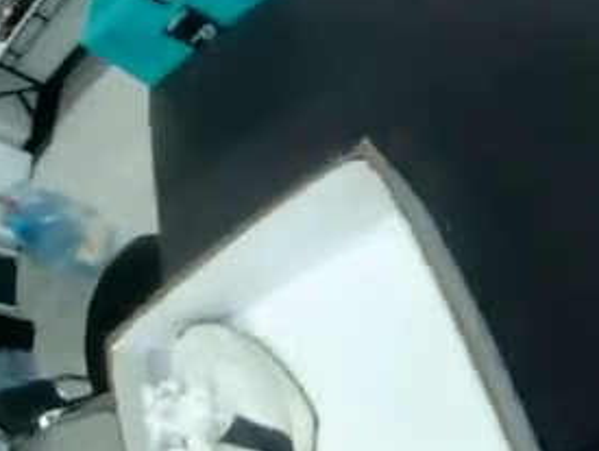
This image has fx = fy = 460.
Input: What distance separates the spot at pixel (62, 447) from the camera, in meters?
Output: I'd say 1.845 meters.
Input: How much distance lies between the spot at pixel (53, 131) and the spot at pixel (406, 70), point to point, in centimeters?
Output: Straight line: 341.2 centimeters.
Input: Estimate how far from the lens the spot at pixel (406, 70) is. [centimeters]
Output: Approximately 44.1 centimeters.
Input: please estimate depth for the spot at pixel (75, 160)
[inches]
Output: The depth is 105.6 inches.
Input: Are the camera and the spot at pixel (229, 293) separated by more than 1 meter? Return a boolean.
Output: false
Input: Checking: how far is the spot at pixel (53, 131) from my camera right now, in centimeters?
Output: The spot at pixel (53, 131) sits about 315.6 centimeters away.
